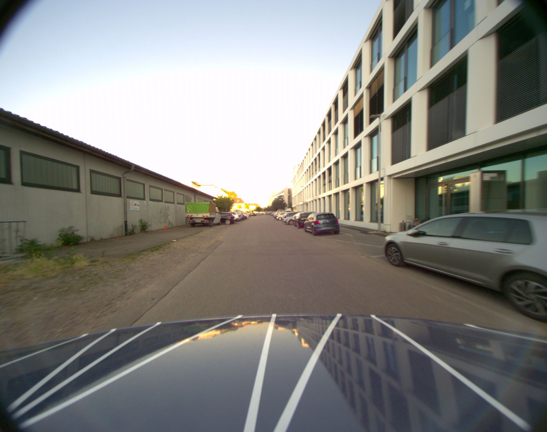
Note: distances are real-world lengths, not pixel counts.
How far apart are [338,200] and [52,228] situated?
21.6 meters

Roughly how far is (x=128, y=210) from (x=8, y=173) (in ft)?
16.9

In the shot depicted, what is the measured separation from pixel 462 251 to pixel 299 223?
47.2ft

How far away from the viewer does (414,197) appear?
11.0 meters

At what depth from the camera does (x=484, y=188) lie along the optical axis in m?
6.14

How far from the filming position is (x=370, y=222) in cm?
1402

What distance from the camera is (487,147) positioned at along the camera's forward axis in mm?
6086

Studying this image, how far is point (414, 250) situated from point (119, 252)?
8.89 metres

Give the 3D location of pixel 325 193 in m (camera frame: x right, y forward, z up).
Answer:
(6.74, 25.57, 3.31)

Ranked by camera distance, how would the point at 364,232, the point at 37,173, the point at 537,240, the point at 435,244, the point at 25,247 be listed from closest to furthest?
1. the point at 537,240
2. the point at 435,244
3. the point at 25,247
4. the point at 37,173
5. the point at 364,232

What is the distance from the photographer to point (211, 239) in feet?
36.1

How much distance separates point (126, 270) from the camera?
16.5ft

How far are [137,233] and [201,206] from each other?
18.6ft

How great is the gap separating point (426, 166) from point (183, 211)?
18356mm

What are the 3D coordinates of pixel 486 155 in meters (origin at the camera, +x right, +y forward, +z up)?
(6.95, 6.29, 2.03)

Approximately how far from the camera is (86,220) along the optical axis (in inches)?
307

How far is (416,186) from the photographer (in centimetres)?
1098

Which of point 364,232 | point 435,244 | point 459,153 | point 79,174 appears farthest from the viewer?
point 364,232

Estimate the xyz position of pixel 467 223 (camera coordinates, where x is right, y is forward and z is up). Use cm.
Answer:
(355, 353, -10)

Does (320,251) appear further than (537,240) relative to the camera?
Yes

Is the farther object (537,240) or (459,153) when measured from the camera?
(459,153)

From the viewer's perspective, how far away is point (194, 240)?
10204 mm

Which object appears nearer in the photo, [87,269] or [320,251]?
[87,269]
